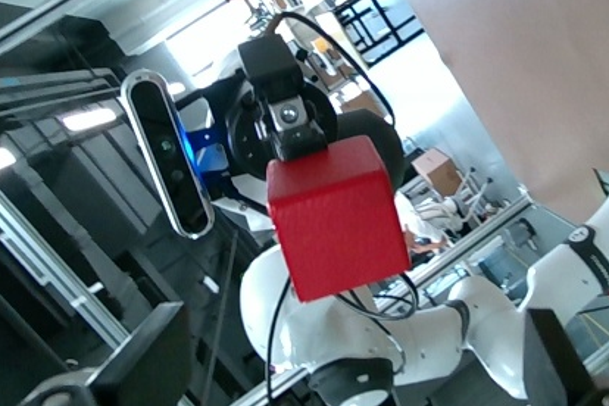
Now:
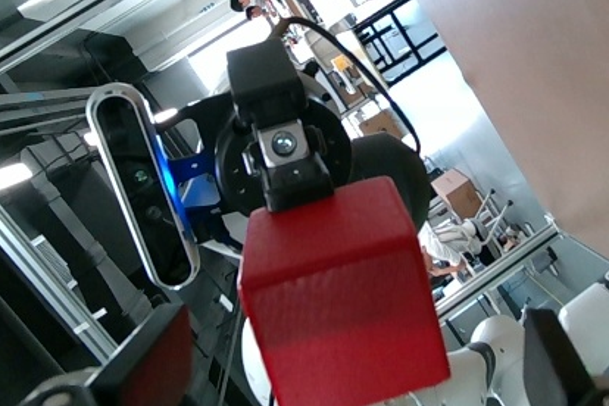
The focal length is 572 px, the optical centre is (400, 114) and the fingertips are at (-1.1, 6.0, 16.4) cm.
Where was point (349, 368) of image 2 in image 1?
[343, 260]
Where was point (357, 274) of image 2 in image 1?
[347, 197]
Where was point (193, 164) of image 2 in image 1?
[206, 135]
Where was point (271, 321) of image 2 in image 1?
[289, 228]
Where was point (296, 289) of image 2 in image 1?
[305, 206]
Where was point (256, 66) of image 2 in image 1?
[265, 55]
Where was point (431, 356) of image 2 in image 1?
[400, 259]
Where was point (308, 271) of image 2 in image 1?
[312, 195]
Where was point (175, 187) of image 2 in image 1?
[193, 154]
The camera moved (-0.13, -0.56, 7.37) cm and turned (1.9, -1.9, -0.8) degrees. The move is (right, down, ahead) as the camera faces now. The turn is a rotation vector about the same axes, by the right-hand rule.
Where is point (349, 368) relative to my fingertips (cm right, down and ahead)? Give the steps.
In image 1: (343, 260)
Lens distortion: small
With the camera's turn undone = (343, 260) rotated by (-1.9, 1.9, 0.8) degrees = (359, 279)
Parallax in y = 279 - 368 = -89 px
Pixels from centre = 279 - 114 = 165 px
Depth = (focal length * move down - pixels from centre * move ahead) / parallax = (572 * (-0.56) - 165 * 7.37) / (-89) = (-320.32 - 1216.05) / (-89) = -1536.37 / (-89) = 17.3 cm
Right of the camera = (x - centre x) * depth / focal length = (349 - 400) * 17.3 / 572 = -1.5 cm
Down from the camera = (y - centre y) * depth / focal length = (368 - 114) * 17.3 / 572 = 7.7 cm
From the fingertips = (right, down, depth) - fingertips = (-1.5, 7.7, 17.3) - (-1.1, 6.0, 16.4) = (-0.4, 1.7, 0.9) cm
Is that point where the fingertips would close? no
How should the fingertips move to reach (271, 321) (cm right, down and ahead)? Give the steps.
In image 1: (289, 228)
Lens distortion: small
With the camera's turn undone = (289, 228) rotated by (-1.9, 1.9, 0.8) degrees = (306, 246)
Parallax in y = 246 - 321 = -75 px
Pixels from centre = 246 - 114 = 132 px
Depth = (focal length * move down - pixels from centre * move ahead) / parallax = (572 * (-0.56) - 132 * 7.37) / (-75) = (-320.32 - 972.84) / (-75) = -1293.16 / (-75) = 17.2 cm
Right of the camera = (x - centre x) * depth / focal length = (271 - 400) * 17.2 / 572 = -3.9 cm
Down from the camera = (y - centre y) * depth / focal length = (321 - 114) * 17.2 / 572 = 6.2 cm
From the fingertips = (right, down, depth) - fingertips = (-3.9, 6.2, 17.2) - (-1.1, 6.0, 16.4) = (-2.8, 0.2, 0.8) cm
Is that point where the fingertips would close? maybe
